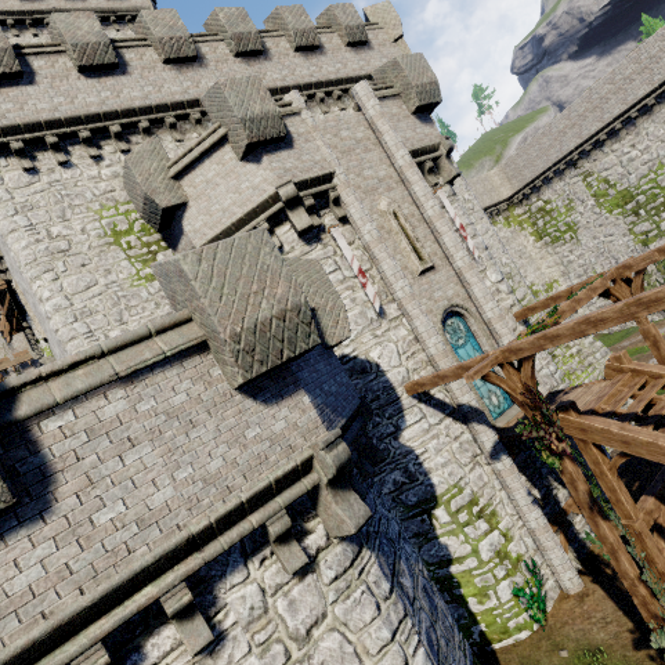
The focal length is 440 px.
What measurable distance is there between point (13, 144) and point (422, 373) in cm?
1401

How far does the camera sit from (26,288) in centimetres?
1385

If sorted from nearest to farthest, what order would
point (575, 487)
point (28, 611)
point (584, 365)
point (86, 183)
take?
point (28, 611)
point (575, 487)
point (86, 183)
point (584, 365)

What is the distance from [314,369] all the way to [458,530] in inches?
316

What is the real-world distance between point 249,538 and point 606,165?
3616 cm

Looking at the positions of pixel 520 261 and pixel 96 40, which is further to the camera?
pixel 520 261

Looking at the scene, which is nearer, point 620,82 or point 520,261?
point 620,82

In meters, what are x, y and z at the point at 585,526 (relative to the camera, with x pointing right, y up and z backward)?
(8.09, -6.26, -14.16)

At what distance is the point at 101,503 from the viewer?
4.75 m

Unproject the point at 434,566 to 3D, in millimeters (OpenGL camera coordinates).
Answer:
(2973, -6868, -12585)

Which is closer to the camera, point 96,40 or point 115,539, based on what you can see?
point 115,539

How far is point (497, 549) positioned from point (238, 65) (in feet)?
64.2

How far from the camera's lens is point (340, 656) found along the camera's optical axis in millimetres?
5826

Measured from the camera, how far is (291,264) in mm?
9214

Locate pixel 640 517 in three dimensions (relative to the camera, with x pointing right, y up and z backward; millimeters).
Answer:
(7324, -4457, -10598)

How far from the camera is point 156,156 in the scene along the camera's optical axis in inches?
522

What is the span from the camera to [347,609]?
6.09 m

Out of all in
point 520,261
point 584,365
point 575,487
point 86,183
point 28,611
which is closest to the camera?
point 28,611

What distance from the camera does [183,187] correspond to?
43.6 feet

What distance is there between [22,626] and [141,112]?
1592 cm

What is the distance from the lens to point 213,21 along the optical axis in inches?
721

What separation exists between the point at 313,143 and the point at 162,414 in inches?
425

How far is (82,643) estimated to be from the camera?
14.1 ft
